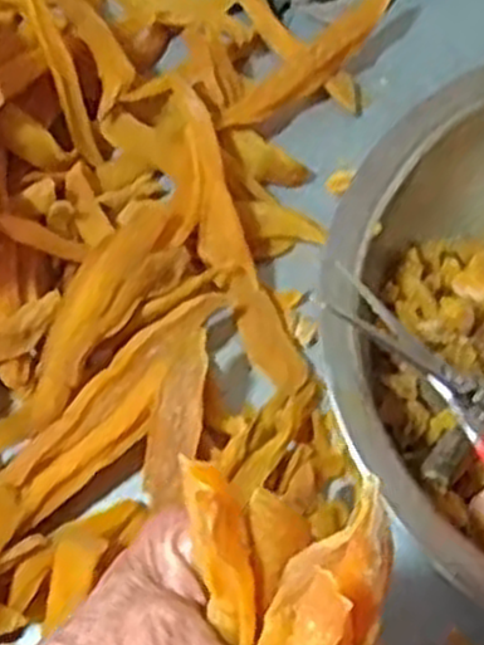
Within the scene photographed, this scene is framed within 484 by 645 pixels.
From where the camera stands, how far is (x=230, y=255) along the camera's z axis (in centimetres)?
50.4

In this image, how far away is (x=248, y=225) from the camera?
0.526m

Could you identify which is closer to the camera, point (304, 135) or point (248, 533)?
point (248, 533)

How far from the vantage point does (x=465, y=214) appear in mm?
501

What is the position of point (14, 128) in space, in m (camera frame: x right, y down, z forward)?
(-0.118, -0.100, 0.511)

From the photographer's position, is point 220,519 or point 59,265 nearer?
point 220,519

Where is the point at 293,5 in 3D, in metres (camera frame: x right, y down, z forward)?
(0.032, -0.195, 0.614)

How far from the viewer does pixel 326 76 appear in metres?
0.572

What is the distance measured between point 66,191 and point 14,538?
18.8cm

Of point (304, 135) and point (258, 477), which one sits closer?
point (258, 477)

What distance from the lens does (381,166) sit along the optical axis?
1.471 ft

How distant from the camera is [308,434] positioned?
1.560 ft

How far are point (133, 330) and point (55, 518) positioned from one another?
0.318 feet

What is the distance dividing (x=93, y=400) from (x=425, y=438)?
15.2 centimetres

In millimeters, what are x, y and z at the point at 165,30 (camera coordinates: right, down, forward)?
(-46, -174, 595)

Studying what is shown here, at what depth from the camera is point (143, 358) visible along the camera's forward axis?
463 millimetres

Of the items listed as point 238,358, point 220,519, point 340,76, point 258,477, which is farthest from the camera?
point 340,76

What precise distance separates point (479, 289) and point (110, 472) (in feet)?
0.636

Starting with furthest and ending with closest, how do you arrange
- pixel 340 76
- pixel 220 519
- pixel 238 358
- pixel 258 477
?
pixel 340 76
pixel 238 358
pixel 258 477
pixel 220 519

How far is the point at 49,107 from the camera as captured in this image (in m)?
0.544

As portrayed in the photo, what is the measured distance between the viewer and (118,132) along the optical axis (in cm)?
54.7

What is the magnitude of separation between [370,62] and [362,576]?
0.411 m

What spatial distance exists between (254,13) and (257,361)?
238 mm
